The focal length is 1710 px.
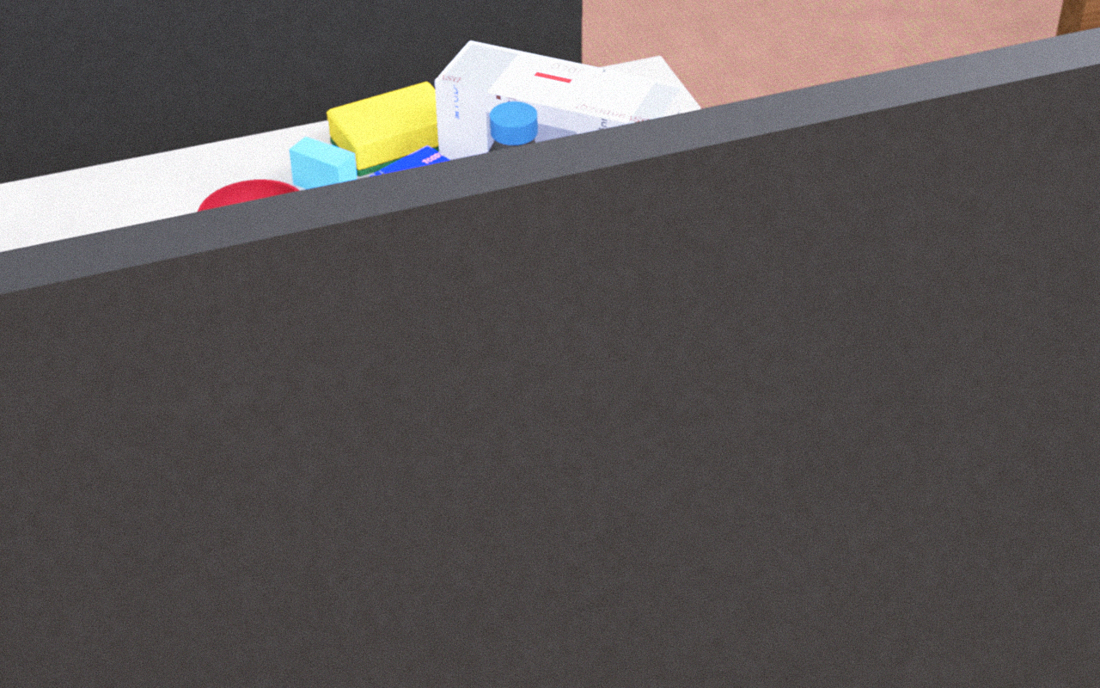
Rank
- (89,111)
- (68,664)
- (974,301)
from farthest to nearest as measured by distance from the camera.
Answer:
1. (89,111)
2. (974,301)
3. (68,664)

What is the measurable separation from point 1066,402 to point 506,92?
0.686 metres

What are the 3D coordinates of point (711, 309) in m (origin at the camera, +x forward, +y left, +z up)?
(0.571, -0.054, 0.012)

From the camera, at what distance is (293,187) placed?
1.315 m

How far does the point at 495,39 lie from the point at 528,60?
416 mm

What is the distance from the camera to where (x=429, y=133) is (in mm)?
1382

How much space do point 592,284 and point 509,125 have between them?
0.523 m

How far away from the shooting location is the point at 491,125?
1062 millimetres

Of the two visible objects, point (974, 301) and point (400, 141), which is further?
point (400, 141)

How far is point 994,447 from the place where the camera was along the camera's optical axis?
0.670 meters

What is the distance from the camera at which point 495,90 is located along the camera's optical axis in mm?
1280

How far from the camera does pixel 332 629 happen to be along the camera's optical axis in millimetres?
606

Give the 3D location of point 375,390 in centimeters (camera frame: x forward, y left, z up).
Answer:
(54.3, 5.5, -1.5)

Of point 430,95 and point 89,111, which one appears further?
point 89,111

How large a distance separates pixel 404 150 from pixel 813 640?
75.9 centimetres

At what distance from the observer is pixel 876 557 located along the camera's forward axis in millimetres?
689

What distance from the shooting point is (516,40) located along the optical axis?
1726 millimetres
